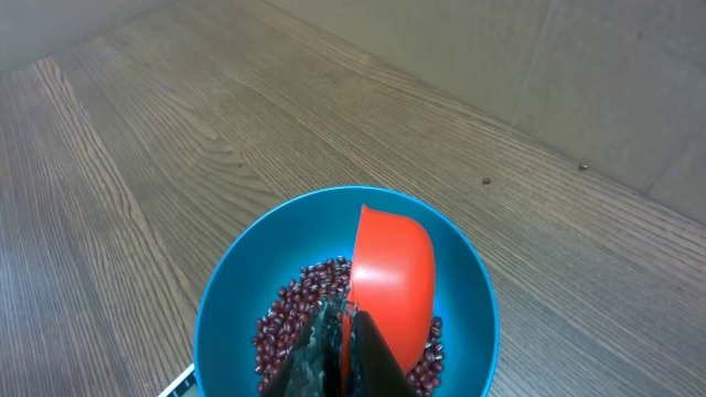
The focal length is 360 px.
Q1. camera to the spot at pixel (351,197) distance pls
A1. 25.1 centimetres

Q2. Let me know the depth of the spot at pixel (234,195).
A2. 39.7 centimetres

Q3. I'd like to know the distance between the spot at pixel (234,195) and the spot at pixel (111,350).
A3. 17.9 centimetres

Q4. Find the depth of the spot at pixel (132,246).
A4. 37.0 centimetres

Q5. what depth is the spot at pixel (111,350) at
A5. 30.4 centimetres

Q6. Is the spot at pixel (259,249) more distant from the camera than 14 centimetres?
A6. yes

